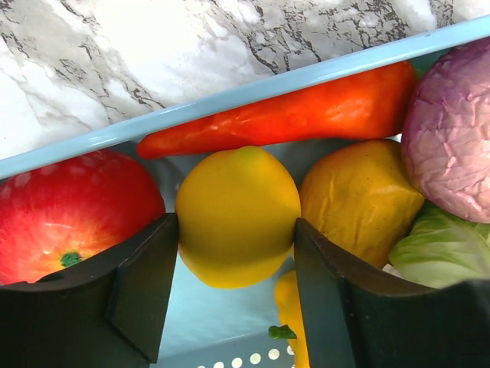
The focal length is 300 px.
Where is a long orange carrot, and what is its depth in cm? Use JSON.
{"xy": [306, 115], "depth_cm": 14.1}
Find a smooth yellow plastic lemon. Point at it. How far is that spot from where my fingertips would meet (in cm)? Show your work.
Where the fingertips would meet: at (234, 225), depth: about 14.9 cm
Smooth yellow plastic lemon: at (237, 211), depth: about 12.8 cm
Ahead = object depth - fingertip depth = 12.8 - 14.9 = -2.1 cm
Right of the fingertips: about 0.2 cm
Down from the fingertips: about -0.9 cm
Straight-line distance = sqrt(ahead^2 + right^2 + down^2) = sqrt((-2.1)^2 + 0.2^2 + (-0.9)^2) = 2.3 cm
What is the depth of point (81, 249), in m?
0.12
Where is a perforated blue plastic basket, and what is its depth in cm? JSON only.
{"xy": [306, 77], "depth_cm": 8.9}
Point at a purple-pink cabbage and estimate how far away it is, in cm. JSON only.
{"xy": [452, 130], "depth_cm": 10.6}
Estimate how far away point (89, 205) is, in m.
0.12
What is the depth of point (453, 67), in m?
0.11
